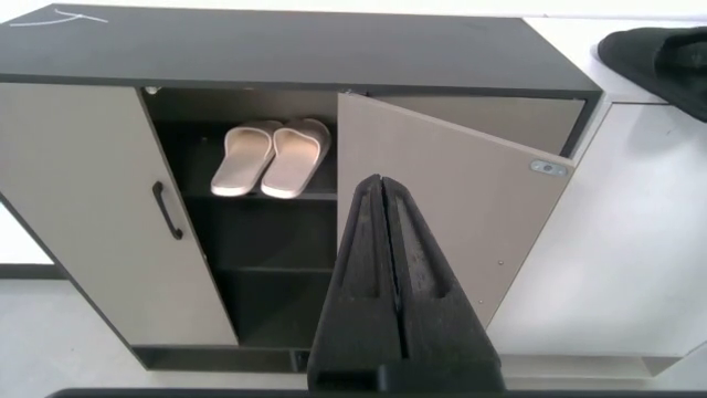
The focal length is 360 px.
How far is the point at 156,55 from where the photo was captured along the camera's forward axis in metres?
0.306

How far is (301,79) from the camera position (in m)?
0.279

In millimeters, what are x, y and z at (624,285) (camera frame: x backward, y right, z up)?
(-498, 386, -118)

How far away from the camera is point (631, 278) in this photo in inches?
19.00

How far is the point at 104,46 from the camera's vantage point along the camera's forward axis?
0.317 metres

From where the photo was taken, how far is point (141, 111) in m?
0.304

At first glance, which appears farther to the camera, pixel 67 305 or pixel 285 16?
pixel 67 305

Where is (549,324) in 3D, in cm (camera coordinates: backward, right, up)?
(-57.1, 31.9, -19.7)

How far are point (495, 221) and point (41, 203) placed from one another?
0.454m

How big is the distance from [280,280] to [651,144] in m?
0.598

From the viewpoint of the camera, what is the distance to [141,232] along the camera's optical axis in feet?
1.349

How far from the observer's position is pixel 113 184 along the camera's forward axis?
360mm

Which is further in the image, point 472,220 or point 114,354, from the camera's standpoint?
point 114,354

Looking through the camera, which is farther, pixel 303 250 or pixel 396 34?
pixel 303 250

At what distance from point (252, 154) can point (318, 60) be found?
185mm

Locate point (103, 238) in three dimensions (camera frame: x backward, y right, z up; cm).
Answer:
(-41.6, -28.9, -4.2)

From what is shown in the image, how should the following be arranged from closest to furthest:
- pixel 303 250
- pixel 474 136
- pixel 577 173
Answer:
pixel 474 136, pixel 577 173, pixel 303 250

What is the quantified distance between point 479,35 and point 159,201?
38.4cm

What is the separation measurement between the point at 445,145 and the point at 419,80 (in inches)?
2.47

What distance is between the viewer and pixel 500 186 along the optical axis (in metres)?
0.264

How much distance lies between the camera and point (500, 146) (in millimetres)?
246

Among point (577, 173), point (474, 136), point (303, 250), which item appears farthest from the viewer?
point (303, 250)

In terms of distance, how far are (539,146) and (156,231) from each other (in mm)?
414
